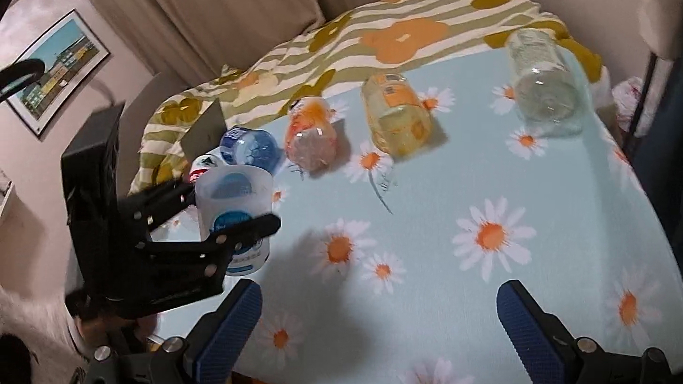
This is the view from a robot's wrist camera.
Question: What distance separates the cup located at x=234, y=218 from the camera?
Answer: Roughly 188 millimeters.

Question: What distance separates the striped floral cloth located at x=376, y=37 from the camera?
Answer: Roughly 845 millimeters.

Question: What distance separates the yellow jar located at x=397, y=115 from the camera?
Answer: Roughly 251 millimeters.

